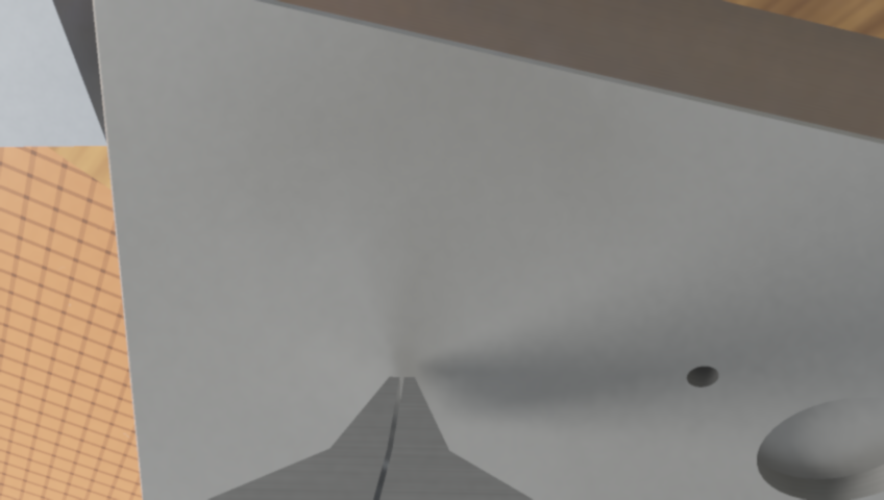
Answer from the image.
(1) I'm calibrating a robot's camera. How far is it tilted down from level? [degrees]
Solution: 52
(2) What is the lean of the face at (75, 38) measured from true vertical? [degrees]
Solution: 0
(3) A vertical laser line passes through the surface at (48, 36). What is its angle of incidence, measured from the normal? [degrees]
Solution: 0
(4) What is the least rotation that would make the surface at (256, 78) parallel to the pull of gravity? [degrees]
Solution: 90
